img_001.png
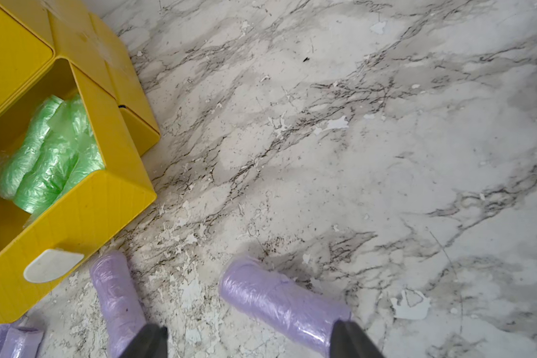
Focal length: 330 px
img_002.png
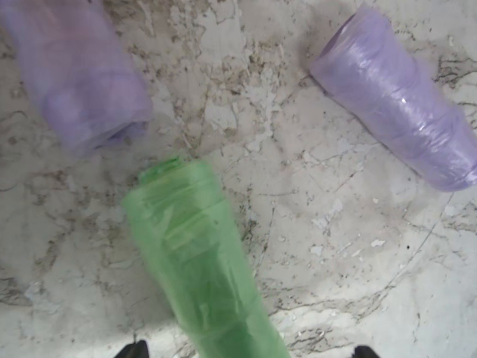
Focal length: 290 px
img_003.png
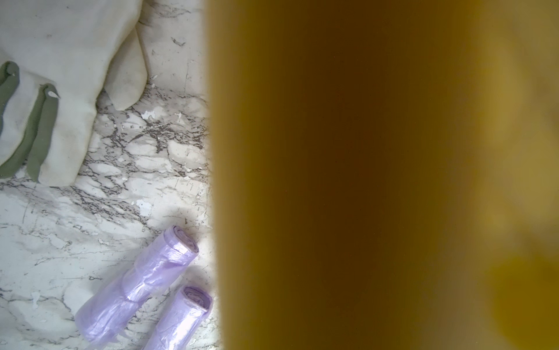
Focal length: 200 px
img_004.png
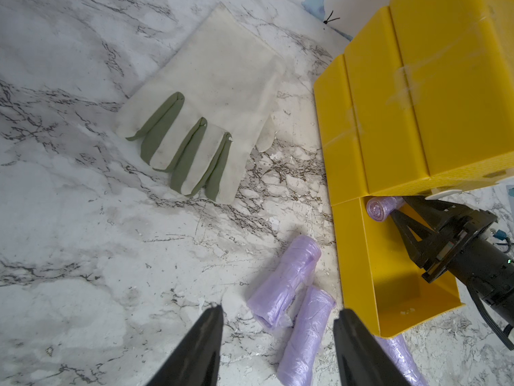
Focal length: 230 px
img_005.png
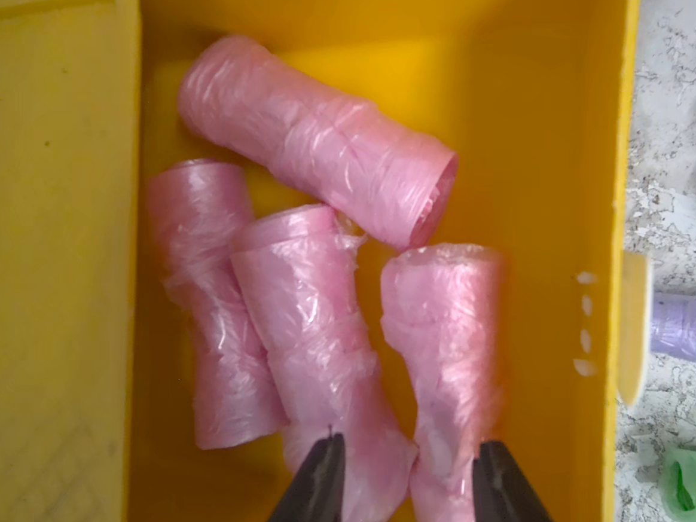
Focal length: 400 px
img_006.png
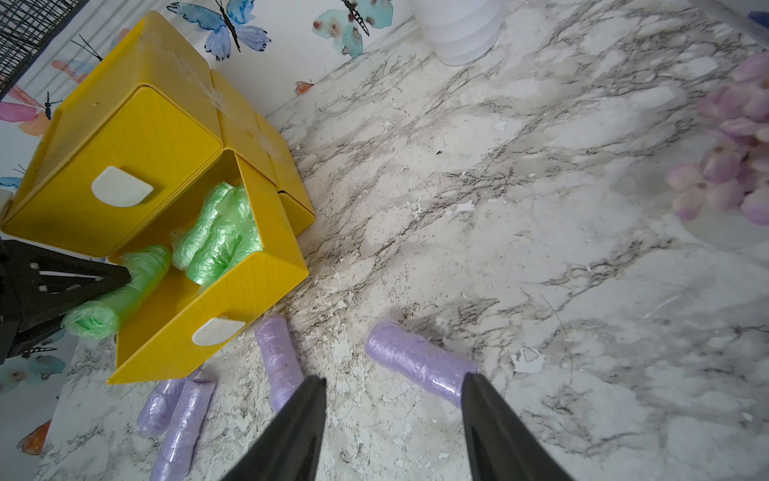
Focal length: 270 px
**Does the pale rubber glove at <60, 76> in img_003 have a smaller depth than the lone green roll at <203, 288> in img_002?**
no

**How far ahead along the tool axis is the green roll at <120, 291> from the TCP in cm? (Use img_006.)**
13.8 cm

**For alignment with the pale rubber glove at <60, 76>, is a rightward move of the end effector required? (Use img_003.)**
no

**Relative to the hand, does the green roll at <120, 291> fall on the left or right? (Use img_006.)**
left

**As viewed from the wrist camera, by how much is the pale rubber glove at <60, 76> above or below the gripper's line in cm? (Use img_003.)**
up: 8.6 cm

